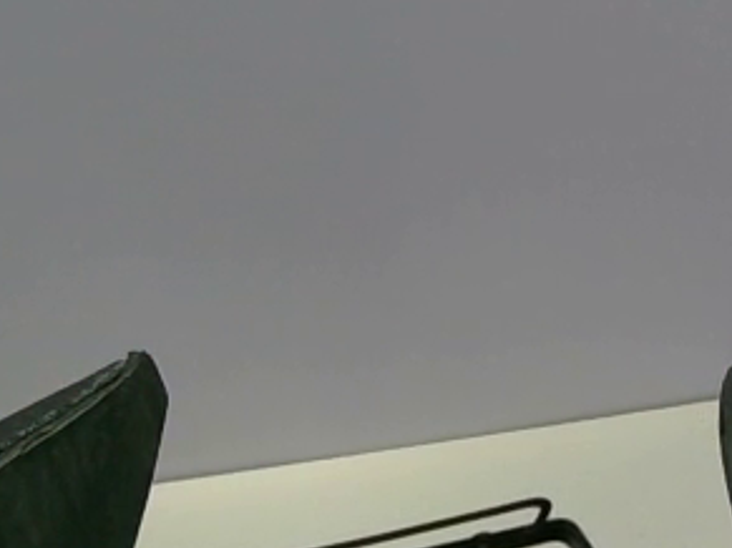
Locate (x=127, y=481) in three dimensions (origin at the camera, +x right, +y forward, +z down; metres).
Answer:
(-0.032, 0.139, 0.028)

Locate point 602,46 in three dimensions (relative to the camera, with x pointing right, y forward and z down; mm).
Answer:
(188, 768, -181)

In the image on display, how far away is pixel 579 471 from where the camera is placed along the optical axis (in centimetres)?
95.0

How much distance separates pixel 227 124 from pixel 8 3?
16.0 cm

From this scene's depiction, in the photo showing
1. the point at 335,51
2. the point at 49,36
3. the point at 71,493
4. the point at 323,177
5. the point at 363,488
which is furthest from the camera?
the point at 363,488

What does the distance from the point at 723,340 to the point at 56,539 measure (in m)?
0.978

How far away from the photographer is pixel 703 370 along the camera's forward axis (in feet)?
3.352

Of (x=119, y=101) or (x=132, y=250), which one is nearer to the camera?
(x=119, y=101)

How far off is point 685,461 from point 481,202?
37.4 cm

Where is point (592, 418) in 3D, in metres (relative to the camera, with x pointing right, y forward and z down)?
(0.236, 1.007, 0.150)

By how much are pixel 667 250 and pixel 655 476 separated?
0.747 feet

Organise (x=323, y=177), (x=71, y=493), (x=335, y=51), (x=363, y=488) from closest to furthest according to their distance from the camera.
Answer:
(x=71, y=493)
(x=335, y=51)
(x=323, y=177)
(x=363, y=488)

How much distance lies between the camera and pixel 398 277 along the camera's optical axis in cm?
83.3

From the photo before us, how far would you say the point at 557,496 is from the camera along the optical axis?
917mm

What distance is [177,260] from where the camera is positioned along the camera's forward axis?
0.763 metres

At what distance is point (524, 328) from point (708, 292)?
20.4cm

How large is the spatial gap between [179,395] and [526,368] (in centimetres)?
32.4

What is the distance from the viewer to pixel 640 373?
3.248ft

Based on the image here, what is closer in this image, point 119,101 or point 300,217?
point 119,101

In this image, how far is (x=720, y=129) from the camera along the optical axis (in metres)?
0.849

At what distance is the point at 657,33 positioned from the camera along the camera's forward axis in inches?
30.52

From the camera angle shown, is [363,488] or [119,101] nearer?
[119,101]

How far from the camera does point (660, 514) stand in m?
0.908
